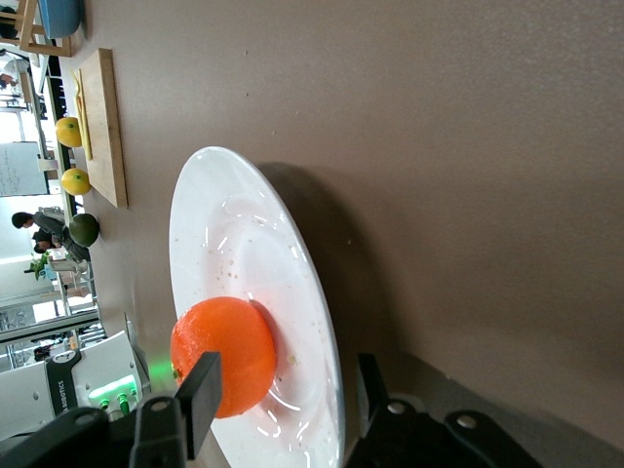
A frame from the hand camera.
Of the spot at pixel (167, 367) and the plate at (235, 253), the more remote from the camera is the spot at pixel (167, 367).
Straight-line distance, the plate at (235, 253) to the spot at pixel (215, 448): 25.9 centimeters.
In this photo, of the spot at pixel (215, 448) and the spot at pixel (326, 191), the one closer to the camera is the spot at pixel (326, 191).
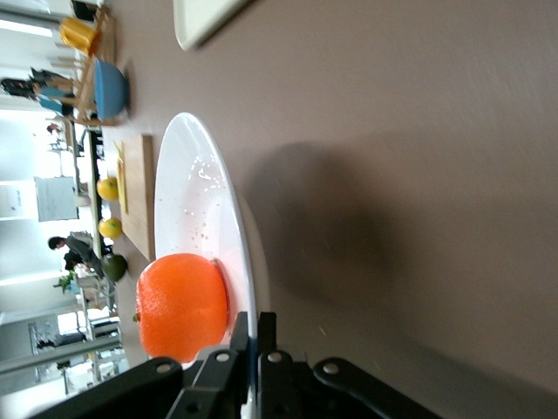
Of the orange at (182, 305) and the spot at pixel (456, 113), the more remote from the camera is the orange at (182, 305).
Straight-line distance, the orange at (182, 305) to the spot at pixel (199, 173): 9.6 centimeters.
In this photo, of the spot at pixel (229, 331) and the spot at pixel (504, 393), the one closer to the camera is the spot at pixel (504, 393).
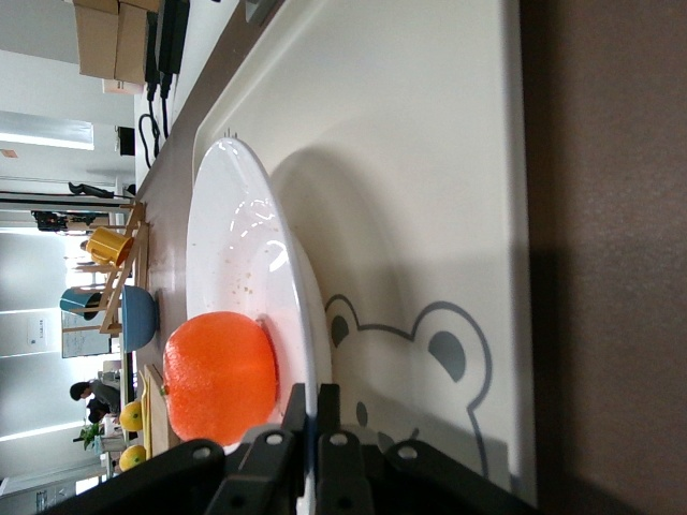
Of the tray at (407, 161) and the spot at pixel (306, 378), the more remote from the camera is the tray at (407, 161).
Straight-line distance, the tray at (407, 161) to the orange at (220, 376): 13.8 centimeters.
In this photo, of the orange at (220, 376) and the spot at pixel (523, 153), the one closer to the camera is the spot at pixel (523, 153).
